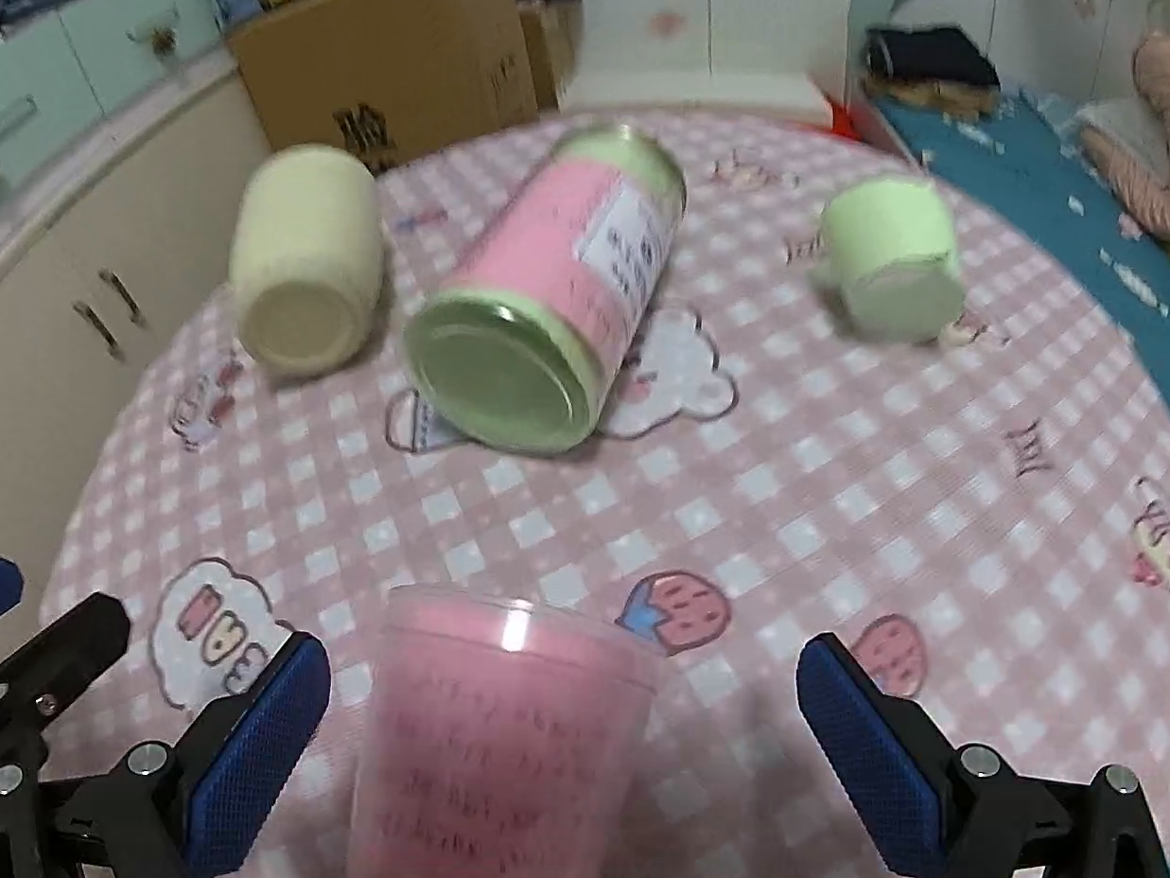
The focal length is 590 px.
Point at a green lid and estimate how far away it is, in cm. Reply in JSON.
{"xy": [550, 313], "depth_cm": 16.0}
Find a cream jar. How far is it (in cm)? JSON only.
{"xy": [305, 275], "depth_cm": 20.6}
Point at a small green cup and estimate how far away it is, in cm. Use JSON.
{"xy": [891, 266], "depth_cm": 17.8}
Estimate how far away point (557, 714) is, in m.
0.100
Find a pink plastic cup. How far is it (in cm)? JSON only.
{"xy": [498, 760], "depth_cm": 9.6}
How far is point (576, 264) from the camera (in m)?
0.171
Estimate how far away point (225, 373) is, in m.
0.274
